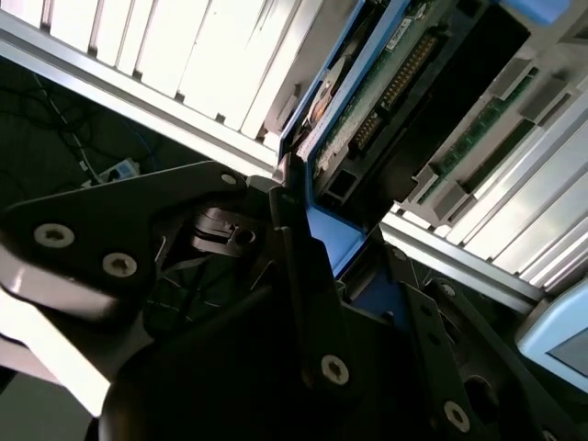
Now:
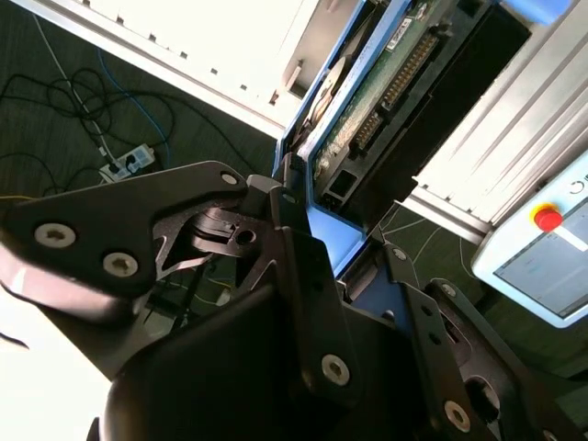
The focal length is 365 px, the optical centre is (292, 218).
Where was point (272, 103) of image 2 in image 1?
[260, 139]
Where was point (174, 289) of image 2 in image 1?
[163, 311]
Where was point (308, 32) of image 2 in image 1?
[308, 46]
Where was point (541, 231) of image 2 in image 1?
out of view
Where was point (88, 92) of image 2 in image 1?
[67, 102]
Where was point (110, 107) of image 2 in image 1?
[91, 117]
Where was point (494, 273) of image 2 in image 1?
[547, 352]
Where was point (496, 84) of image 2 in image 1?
[567, 116]
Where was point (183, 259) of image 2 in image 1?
on the gripper
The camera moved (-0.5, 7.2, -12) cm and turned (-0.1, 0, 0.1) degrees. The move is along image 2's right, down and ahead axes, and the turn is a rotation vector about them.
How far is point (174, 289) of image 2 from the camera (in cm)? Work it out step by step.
Match in image 1: (163, 311)
Lens distortion: small
Corrected for the turn = (163, 311) rotated by (0.1, 0, -0.1) degrees = (163, 311)
Parallax in y = 311 - 289 = 22 px
Pixels from centre = 311 - 218 = 93 px
Depth = (focal length * move down - pixels from centre * move ahead) / parallax = (365 * 7.2 - 93 * (-12)) / 22 = (2628 - (-1116)) / 22 = 3744 / 22 = 170.2 cm
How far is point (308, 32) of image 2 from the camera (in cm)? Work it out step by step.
Match in image 1: (308, 46)
Lens distortion: small
Corrected for the turn = (308, 46) rotated by (0.1, 0, -0.1) degrees = (308, 45)
Parallax in y = 45 - 32 = 13 px
Pixels from centre = 45 - 218 = -173 px
Depth = (focal length * move down - pixels from centre * move ahead) / parallax = (365 * 7.2 - (-173) * (-12)) / 13 = (2628 - 2076) / 13 = 552 / 13 = 42.5 cm
